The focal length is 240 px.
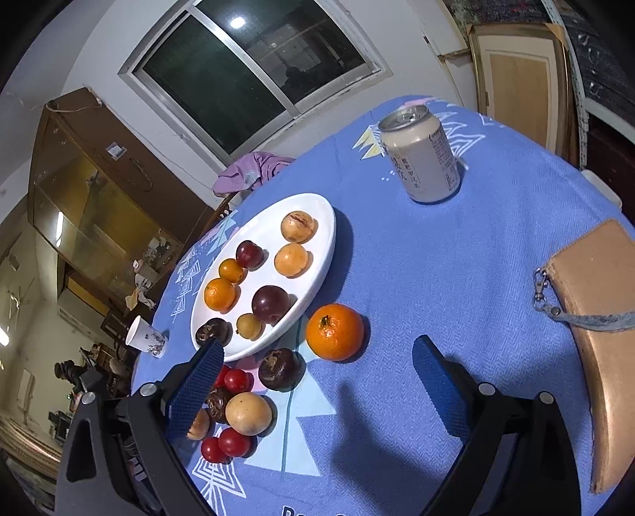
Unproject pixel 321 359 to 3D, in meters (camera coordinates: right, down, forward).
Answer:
(0.002, 0.076, 0.200)

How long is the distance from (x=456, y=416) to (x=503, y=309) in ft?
0.337

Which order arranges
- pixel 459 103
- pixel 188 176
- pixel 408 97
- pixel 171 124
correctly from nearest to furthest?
pixel 408 97 → pixel 459 103 → pixel 171 124 → pixel 188 176

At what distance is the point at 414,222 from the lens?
229 millimetres

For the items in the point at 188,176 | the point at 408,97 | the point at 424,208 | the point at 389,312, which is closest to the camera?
the point at 389,312

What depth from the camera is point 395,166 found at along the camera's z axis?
8.51 inches

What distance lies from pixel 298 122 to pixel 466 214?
4.083ft

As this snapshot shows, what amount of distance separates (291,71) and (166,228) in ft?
3.618

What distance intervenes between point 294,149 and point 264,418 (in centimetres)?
135.5

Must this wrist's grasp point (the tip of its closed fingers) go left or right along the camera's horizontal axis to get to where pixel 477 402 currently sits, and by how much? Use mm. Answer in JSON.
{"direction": "right", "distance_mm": 52}

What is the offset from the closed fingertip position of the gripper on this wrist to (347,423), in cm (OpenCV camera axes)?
(1.9, 7.4, 2.2)

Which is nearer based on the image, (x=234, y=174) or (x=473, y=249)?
(x=473, y=249)

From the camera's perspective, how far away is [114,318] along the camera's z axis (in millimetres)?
1414

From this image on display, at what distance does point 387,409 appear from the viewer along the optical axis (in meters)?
0.142

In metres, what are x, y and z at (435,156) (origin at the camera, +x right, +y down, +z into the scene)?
(0.105, -0.102, 0.184)

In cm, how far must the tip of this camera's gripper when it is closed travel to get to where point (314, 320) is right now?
5.3

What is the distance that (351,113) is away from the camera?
43.20 inches

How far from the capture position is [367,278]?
0.224 meters

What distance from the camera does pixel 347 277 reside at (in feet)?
0.791

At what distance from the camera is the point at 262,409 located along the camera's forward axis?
0.181 m

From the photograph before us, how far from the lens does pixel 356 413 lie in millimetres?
152

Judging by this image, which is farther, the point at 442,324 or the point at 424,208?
the point at 424,208

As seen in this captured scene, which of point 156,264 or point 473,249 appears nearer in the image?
point 473,249

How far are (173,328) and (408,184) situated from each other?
0.523 meters

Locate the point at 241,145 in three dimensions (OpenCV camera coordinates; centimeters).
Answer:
(-49.0, -79.2, 134.3)

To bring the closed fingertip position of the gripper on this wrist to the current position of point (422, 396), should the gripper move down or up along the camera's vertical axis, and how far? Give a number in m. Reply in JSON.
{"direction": "down", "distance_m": 0.045}

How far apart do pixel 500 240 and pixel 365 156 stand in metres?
0.273
